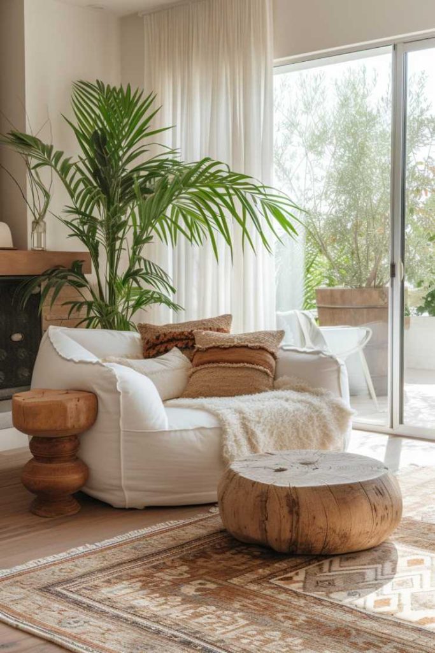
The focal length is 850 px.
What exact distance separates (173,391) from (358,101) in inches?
84.4

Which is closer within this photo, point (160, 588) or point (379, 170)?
point (160, 588)

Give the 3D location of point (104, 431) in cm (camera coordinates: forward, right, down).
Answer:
(347, -46, 43)

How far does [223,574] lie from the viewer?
2.69m

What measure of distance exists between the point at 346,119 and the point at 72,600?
347 cm

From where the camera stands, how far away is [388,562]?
2803 millimetres

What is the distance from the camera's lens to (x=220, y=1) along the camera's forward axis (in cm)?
528

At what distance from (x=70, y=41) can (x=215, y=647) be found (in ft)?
14.5

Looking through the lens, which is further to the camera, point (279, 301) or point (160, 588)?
point (279, 301)

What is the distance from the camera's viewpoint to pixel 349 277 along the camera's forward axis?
16.7 ft

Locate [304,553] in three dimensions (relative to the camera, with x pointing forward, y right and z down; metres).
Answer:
(2.84, 0.29, 0.75)

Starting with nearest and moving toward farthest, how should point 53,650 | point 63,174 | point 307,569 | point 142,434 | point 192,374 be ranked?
1. point 53,650
2. point 307,569
3. point 142,434
4. point 192,374
5. point 63,174

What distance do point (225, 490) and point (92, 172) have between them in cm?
255

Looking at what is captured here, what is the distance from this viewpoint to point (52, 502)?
343cm

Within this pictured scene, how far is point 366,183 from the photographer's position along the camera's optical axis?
4996 millimetres

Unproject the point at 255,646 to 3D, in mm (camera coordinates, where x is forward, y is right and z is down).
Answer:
(2172, 98, 816)

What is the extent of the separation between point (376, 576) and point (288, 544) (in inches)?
11.9

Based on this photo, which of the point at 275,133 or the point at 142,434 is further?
the point at 275,133

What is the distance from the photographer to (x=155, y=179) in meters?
5.03

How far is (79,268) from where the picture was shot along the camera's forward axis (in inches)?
199

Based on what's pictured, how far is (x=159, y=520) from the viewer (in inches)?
132

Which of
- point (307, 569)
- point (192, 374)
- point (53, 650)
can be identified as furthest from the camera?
point (192, 374)

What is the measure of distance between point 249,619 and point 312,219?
330 cm
